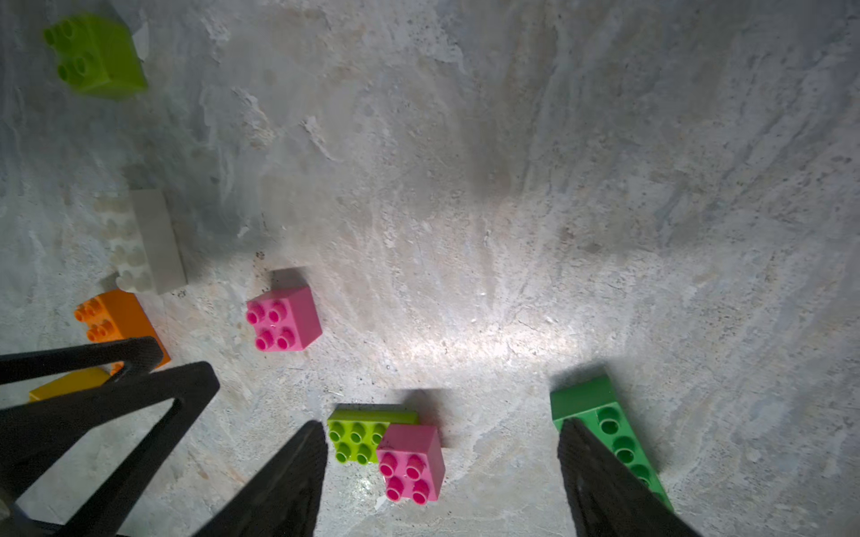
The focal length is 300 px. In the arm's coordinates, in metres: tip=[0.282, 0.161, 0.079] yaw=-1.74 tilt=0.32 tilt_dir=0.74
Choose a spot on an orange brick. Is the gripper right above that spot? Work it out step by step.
Orange brick: at (112, 314)
Where the gripper would land: (475, 324)
Gap right in the image ≈ -0.263 m
Gap up in the image ≈ -0.018 m (measured parallel to the ground, though from here the point appears above the landing spot)
Image right, in the arm's axes = (cos(yaw), sin(yaw)) = (cos(-1.74), sin(-1.74)) = (-0.168, -0.986)
Image up, in the arm's axes = (-sin(yaw), cos(yaw)) = (0.986, -0.168)
Move = gap right · image right + gap up · image up = -0.263 · (-0.168, -0.986) + (-0.018) · (0.986, -0.168) = (0.026, 0.262) m
New position = tip + move = (0.282, 0.161) + (0.026, 0.262) = (0.308, 0.423) m
Distance to move = √(0.026² + 0.262²) = 0.263 m
Lined up (within 0.02 m)? 0.263 ≥ 0.02, so no
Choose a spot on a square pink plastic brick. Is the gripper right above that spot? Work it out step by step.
Square pink plastic brick: at (282, 317)
Where the gripper would land: (475, 324)
Gap right in the image ≈ -0.109 m
Gap up in the image ≈ 0.000 m
Image right, in the arm's axes = (cos(yaw), sin(yaw)) = (cos(-1.74), sin(-1.74)) = (-0.168, -0.986)
Image up, in the arm's axes = (-sin(yaw), cos(yaw)) = (0.986, -0.168)
Move = gap right · image right + gap up · image up = -0.109 · (-0.168, -0.986) + 0.000 · (0.986, -0.168) = (0.018, 0.107) m
New position = tip + move = (0.282, 0.161) + (0.018, 0.107) = (0.300, 0.268) m
Distance to move = √(0.018² + 0.107²) = 0.109 m
Lined up (within 0.02 m)? 0.109 ≥ 0.02, so no
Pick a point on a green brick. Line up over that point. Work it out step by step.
Green brick: at (356, 428)
Where the gripper would land: (475, 324)
Gap right in the image ≈ -0.074 m
Gap up in the image ≈ -0.074 m
Image right, in the arm's axes = (cos(yaw), sin(yaw)) = (cos(-1.74), sin(-1.74)) = (-0.168, -0.986)
Image up, in the arm's axes = (-sin(yaw), cos(yaw)) = (0.986, -0.168)
Move = gap right · image right + gap up · image up = -0.074 · (-0.168, -0.986) + (-0.074) · (0.986, -0.168) = (-0.061, 0.085) m
New position = tip + move = (0.282, 0.161) + (-0.061, 0.085) = (0.221, 0.246) m
Distance to move = √((-0.061)² + 0.085²) = 0.105 m
Lined up before moving (within 0.02 m)? 0.105 ≥ 0.02, so no
